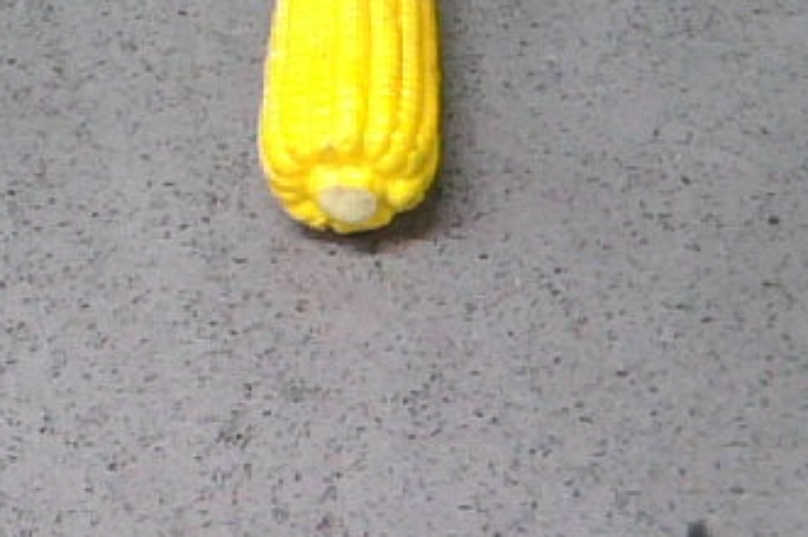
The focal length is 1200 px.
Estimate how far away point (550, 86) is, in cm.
38.7
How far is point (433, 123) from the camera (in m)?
0.335
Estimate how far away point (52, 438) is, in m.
0.318
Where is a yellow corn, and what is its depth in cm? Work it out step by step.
Pixel: (352, 81)
Endpoints: (272, 30), (435, 30)
Size in pixels = 435 - 272 = 163 px
Physical size ≈ 4.8 cm
Distance from the camera = focal length * physical size / size in pixels = 1200 * 4.8 / 163 = 35.3 cm
